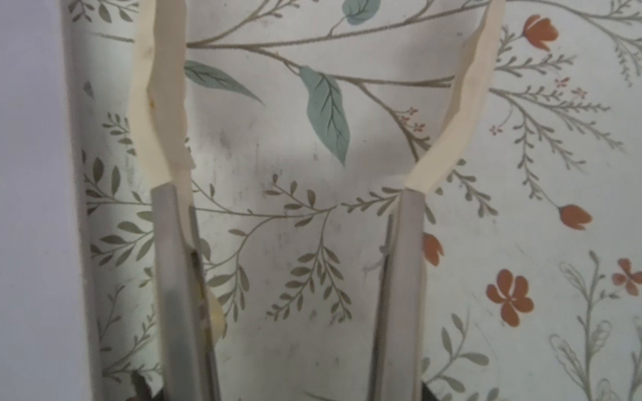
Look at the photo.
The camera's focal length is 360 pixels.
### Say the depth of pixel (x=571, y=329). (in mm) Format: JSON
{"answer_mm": 134}

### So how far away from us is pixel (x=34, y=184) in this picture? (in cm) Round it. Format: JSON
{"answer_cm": 12}

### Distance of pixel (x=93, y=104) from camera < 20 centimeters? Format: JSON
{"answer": true}

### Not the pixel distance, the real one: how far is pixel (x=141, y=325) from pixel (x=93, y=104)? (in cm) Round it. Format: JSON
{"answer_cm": 8}

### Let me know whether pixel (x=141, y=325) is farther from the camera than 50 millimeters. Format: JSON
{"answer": true}

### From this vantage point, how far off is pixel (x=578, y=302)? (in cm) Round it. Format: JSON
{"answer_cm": 14}

